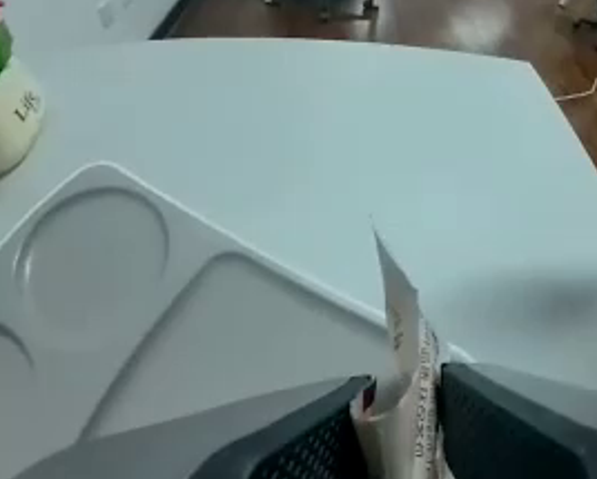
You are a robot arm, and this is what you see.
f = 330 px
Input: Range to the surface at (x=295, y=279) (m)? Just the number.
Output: 0.161
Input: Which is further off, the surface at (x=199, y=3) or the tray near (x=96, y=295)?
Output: surface at (x=199, y=3)
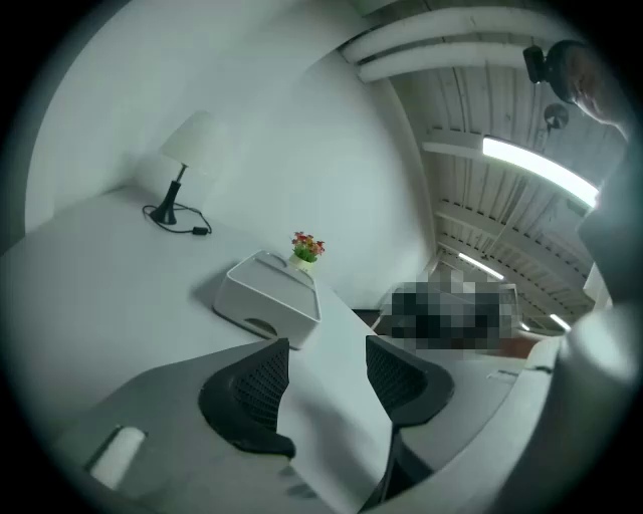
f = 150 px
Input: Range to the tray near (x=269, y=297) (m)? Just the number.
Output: 0.236
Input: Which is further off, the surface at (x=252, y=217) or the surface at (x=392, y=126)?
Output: surface at (x=392, y=126)
